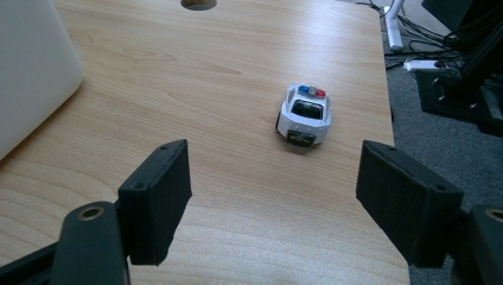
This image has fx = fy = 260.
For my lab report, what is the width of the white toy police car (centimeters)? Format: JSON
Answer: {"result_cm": 4.0}
